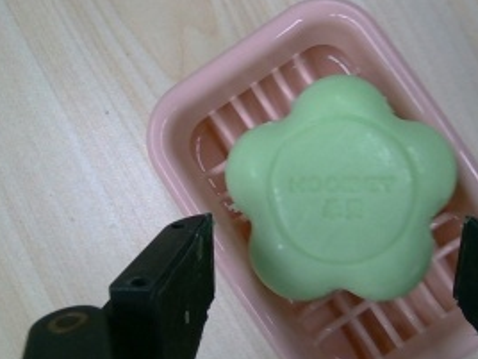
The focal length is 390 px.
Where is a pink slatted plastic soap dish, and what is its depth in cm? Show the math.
Pixel: (362, 349)
Opposite edges: (229, 282), (453, 132)
Apparent size = √((453 - 229)² + (282 - 132)²) = 270 px
True size ≈ 8.5 cm
Distance from the camera = focal length · true size / apparent size = 390 · 8.5 / 270 = 12.3 cm
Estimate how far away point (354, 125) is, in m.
0.10
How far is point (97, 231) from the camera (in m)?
0.15
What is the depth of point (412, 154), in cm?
10.2
